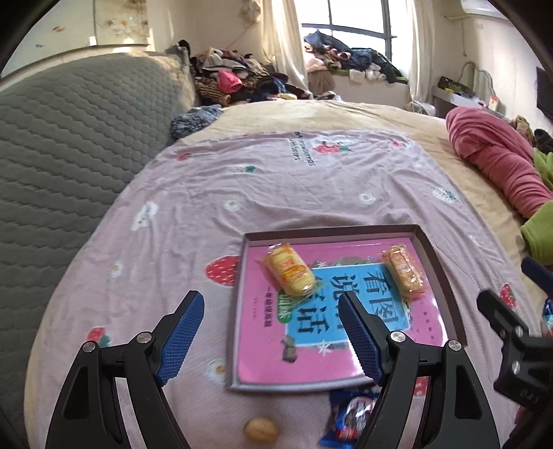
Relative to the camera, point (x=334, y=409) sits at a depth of 17.8 centimetres.
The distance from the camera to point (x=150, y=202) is 47.0 centimetres.
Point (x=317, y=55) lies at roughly 179.7 centimetres from the camera.
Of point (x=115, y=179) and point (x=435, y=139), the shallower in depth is point (x=115, y=179).
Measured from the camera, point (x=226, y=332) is 26.0 centimetres away.
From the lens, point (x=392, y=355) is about 6.4 centimetres away.
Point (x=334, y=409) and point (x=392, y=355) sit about 19.0 centimetres from each other.
